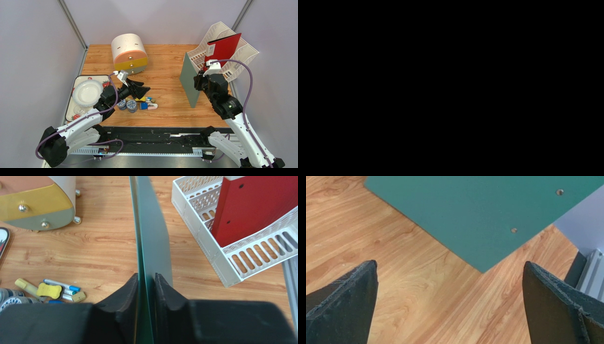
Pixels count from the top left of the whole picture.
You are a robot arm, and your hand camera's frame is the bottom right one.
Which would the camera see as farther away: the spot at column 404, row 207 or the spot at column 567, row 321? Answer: The spot at column 404, row 207
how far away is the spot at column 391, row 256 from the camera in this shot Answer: Around 17.4in
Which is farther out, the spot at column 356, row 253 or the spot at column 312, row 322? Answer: The spot at column 356, row 253
